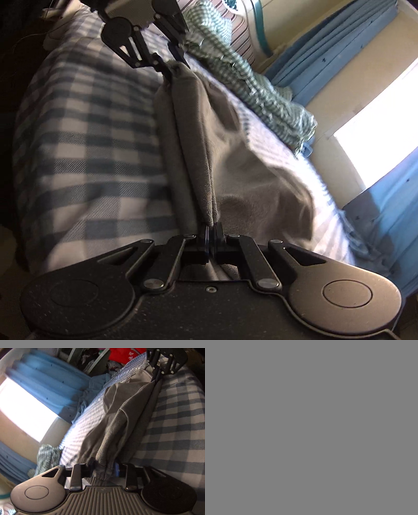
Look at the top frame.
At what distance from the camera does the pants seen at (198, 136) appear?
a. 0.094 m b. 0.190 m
b
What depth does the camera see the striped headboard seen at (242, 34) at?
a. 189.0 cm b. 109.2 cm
b
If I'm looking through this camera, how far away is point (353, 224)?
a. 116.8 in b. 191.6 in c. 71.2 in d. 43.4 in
d
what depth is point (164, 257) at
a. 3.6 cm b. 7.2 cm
b
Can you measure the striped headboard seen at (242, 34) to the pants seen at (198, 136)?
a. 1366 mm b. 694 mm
a
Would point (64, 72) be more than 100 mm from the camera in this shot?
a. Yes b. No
a
